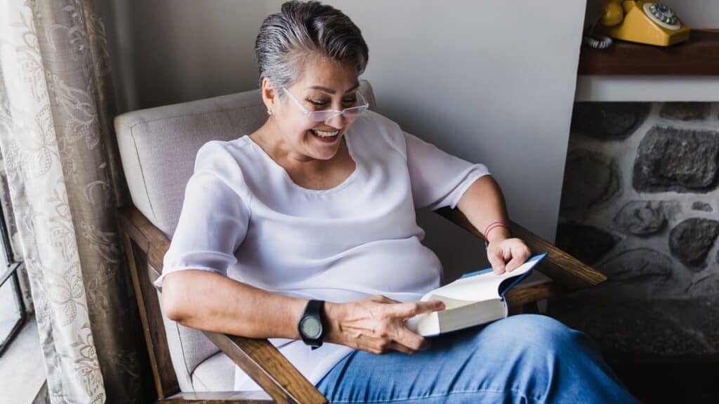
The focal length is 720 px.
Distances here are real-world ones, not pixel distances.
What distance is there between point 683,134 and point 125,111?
1.72m

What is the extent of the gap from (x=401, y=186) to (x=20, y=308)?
1.08m

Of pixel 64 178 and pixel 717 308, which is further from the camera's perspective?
pixel 717 308

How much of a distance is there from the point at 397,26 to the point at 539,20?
0.40 meters

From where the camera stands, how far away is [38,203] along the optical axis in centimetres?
152

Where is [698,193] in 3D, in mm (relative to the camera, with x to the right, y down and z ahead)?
(1120, -29, 2395)

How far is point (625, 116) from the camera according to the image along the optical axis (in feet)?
7.56

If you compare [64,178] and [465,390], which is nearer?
[465,390]

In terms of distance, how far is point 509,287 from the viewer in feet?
4.67

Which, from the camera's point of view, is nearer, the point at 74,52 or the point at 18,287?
the point at 74,52

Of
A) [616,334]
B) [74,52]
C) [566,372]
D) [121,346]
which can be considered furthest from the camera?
[616,334]

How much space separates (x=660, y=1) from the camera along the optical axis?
2.31 metres

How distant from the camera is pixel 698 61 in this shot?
6.93 feet

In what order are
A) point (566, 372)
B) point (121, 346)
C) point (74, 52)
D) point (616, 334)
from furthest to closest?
1. point (616, 334)
2. point (121, 346)
3. point (74, 52)
4. point (566, 372)

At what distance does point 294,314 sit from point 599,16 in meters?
1.41

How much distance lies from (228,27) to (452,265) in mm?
1008

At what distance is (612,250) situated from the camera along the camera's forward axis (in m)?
2.50

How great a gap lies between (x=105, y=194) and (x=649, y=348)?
69.7 inches

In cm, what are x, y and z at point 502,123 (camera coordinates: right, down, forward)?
(43, -23, 215)

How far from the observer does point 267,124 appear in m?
1.68

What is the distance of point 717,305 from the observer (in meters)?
2.54

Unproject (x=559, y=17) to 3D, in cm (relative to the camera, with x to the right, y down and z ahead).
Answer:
(56, -52, 202)

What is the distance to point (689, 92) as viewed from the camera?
2.17m
